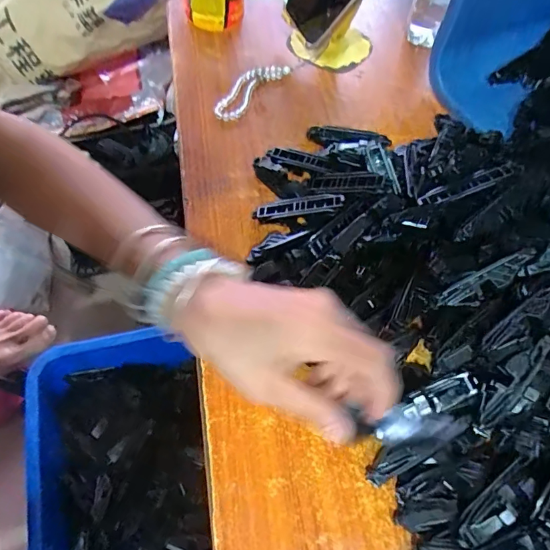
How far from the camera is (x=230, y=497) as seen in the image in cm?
29.0

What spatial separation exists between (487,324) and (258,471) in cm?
19.2

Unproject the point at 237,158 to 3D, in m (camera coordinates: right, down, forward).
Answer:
(-0.036, -0.112, 0.435)

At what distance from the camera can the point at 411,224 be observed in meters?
0.34

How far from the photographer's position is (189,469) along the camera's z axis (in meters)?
0.62

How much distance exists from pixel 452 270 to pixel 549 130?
0.664ft

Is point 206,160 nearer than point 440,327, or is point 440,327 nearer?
point 440,327

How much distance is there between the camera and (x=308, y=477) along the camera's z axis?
300mm

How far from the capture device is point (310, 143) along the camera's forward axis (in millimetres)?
445

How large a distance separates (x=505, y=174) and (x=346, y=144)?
0.443 ft

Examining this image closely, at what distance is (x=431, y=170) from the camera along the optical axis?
0.38 meters

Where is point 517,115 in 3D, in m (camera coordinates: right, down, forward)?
(0.252, -0.166, 0.468)

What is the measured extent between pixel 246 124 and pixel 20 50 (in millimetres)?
570

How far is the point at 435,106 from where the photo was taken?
1.616 ft

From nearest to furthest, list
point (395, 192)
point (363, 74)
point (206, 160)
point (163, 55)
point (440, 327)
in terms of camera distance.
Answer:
point (440, 327) < point (395, 192) < point (206, 160) < point (363, 74) < point (163, 55)

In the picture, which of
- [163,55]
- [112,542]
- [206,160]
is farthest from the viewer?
[163,55]

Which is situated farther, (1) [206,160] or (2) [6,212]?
(2) [6,212]

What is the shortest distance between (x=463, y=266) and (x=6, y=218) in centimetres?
104.4

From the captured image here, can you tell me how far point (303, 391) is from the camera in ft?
0.78

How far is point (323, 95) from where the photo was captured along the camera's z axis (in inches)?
19.44

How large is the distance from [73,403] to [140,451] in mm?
116

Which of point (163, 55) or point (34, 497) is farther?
point (163, 55)

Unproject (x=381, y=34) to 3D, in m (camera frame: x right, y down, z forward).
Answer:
(0.134, -0.303, 0.566)
